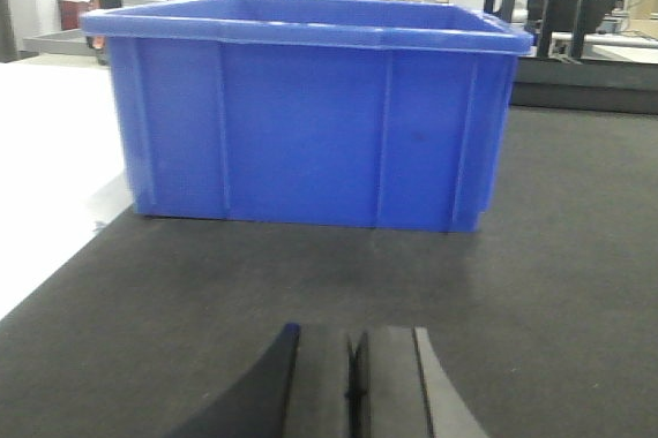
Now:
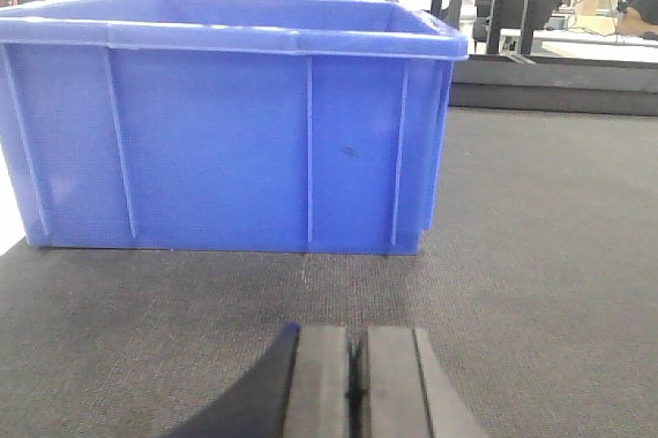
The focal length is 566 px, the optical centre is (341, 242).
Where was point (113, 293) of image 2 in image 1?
[213, 253]
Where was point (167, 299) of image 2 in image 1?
[260, 259]
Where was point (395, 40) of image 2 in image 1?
[468, 37]
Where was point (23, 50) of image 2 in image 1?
[148, 43]
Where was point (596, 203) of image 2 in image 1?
[644, 195]
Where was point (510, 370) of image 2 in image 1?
[562, 327]
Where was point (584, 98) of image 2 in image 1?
[636, 99]
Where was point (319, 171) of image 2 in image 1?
[391, 153]
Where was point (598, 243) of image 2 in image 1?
[645, 230]
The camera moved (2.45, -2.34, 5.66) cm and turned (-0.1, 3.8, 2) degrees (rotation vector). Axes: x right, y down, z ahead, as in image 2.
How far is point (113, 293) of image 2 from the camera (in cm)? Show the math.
Same point in image 1: (213, 253)
Lens distortion: small
With the camera's turn undone = (213, 253) rotated by (0.1, -3.8, -2) degrees = (173, 257)
Parallax in x = 173 - 113 = 60 px
Pixels from centre = 173 - 341 = -168 px
Depth = (focal length × move right - pixels from centre × move ahead) / parallax = (566 × 2.45 - (-168) × 5.66) / 60 = (1386.7 - (-950.88)) / 60 = 2337.58 / 60 = 39.0 cm
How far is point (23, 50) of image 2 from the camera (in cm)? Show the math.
Same point in image 1: (148, 43)
Lens distortion: small
With the camera's turn undone = (148, 43) rotated by (0.1, -3.8, -2) degrees = (98, 44)
Parallax in x = 98 - 23 = 75 px
Pixels from centre = 98 - 341 = -243 px
Depth = (focal length × move right - pixels from centre × move ahead) / parallax = (566 × 2.45 - (-243) × 5.66) / 75 = (1386.7 - (-1375.38)) / 75 = 2762.08 / 75 = 36.8 cm
